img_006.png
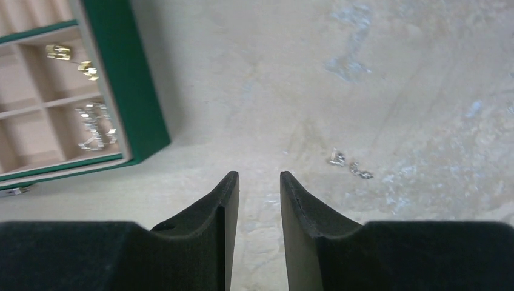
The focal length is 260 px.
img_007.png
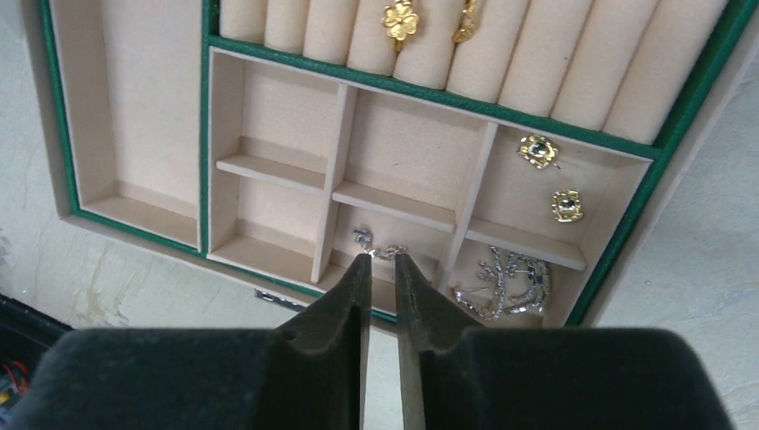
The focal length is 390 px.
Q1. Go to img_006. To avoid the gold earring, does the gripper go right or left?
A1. Right

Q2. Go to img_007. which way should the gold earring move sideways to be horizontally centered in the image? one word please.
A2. Left

